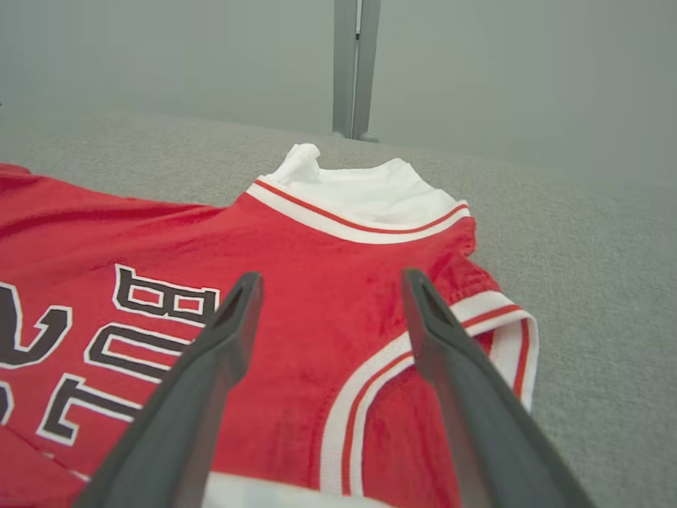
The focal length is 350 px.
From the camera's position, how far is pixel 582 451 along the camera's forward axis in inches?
5.86

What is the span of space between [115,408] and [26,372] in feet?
0.175

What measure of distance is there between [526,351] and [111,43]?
91.3cm

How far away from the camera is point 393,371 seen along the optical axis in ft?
0.510

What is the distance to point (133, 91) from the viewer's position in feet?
2.454

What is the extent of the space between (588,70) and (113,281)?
27.08 inches

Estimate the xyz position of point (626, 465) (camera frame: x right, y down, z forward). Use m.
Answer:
(0.120, 0.088, 0.146)

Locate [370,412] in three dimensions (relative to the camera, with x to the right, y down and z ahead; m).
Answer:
(0.013, 0.067, 0.148)

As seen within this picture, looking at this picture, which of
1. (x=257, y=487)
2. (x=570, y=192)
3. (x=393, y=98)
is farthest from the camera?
(x=393, y=98)

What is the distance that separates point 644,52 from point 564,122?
0.435ft

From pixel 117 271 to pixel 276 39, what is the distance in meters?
0.579

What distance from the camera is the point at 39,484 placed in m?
0.119

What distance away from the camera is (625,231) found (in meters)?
0.267

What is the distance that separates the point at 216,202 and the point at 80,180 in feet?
0.430

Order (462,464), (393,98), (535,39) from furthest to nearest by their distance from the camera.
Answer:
(393,98) > (535,39) > (462,464)

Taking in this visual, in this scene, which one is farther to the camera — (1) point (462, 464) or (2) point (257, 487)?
(2) point (257, 487)

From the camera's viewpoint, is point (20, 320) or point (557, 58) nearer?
point (20, 320)

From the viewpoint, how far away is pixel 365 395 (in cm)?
14.8

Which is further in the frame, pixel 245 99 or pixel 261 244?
pixel 245 99

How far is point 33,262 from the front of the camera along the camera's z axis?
19.6 centimetres

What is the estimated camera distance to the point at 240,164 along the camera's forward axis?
31.2cm

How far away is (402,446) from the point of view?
14.3cm

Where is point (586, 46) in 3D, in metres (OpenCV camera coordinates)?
(0.369, -0.309, 0.522)
